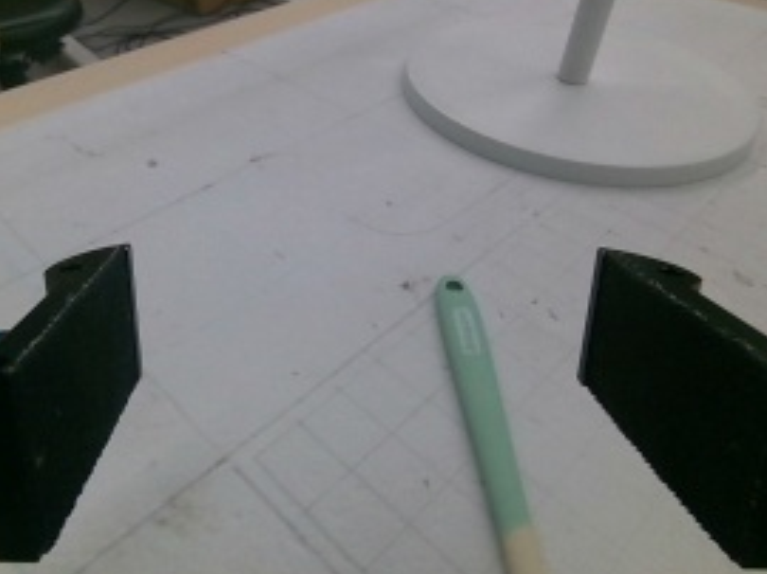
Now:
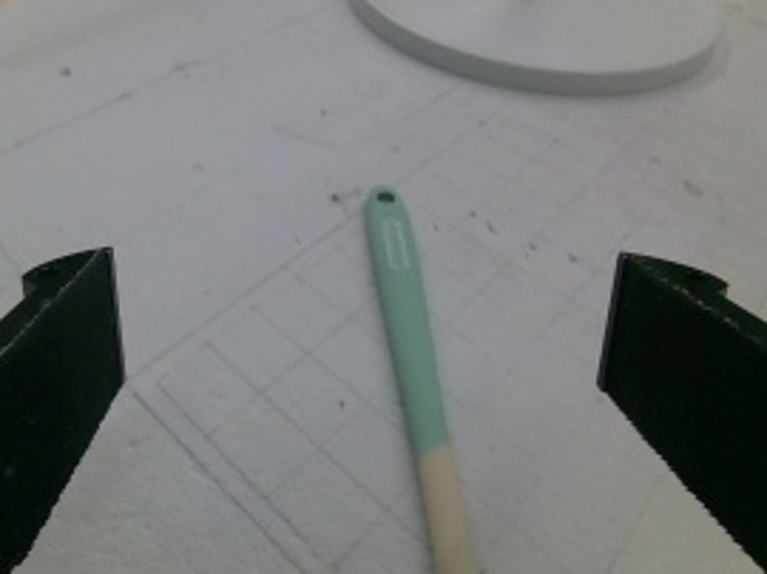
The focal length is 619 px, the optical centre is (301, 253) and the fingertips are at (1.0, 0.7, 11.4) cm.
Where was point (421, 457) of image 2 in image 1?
[504, 535]
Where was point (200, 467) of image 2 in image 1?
[300, 539]
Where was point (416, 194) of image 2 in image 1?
[481, 282]
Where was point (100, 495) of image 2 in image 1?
[212, 564]
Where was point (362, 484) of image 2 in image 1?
[450, 560]
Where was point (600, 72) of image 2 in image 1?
[647, 166]
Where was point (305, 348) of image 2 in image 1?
[389, 428]
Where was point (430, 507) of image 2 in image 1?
out of view
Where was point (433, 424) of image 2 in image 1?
[513, 504]
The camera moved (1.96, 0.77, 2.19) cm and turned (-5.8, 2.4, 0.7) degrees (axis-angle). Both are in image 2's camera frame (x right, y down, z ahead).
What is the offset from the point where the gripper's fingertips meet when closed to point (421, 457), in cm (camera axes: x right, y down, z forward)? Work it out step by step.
In image 1: (504, 535)
Lens distortion: small
Corrected for the turn = (504, 535) rotated by (5.8, -2.4, -0.7) degrees = (471, 457)
Parallax in x = 471 − 421 = 50 px
Pixels from centre = 471 − 301 = 170 px
Depth = (focal length × move right − pixels from centre × move ahead) ÷ parallax = (619 × 1.96 − 170 × 2.19) ÷ 50 = (1213.24 − 372.3) ÷ 50 = 840.94 ÷ 50 = 16.8 cm
Right of the camera = (x − centre x) × depth ÷ focal length = (421 − 301) × 16.8 ÷ 619 = 3.3 cm
Down from the camera = (y − centre y) × depth ÷ focal length = (457 − 253) × 16.8 ÷ 619 = 5.5 cm
From the fingertips = (right, down, depth) − fingertips = (3.3, 5.5, 16.8) − (1.0, 0.7, 11.4) = (2.3, 4.8, 5.4) cm
If I closed now, would that point be between the fingertips? no
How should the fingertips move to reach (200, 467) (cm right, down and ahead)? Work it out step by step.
In image 1: (300, 539)
Lens distortion: small
Corrected for the turn = (300, 539) rotated by (5.8, -2.4, -0.7) degrees = (278, 466)
Parallax in x = 278 − 200 = 78 px
Pixels from centre = 278 − 301 = -23 px
Depth = (focal length × move right − pixels from centre × move ahead) ÷ parallax = (619 × 1.96 − (-23) × 2.19) ÷ 78 = (1213.24 − (-50.37)) ÷ 78 = 1263.61 ÷ 78 = 16.2 cm
Right of the camera = (x − centre x) × depth ÷ focal length = (200 − 301) × 16.2 ÷ 619 = -2.6 cm
Down from the camera = (y − centre y) × depth ÷ focal length = (467 − 253) × 16.2 ÷ 619 = 5.6 cm
From the fingertips = (right, down, depth) − fingertips = (-2.6, 5.6, 16.2) − (1.0, 0.7, 11.4) = (-3.6, 4.9, 4.8) cm
If I closed now, would that point be between the fingertips? no
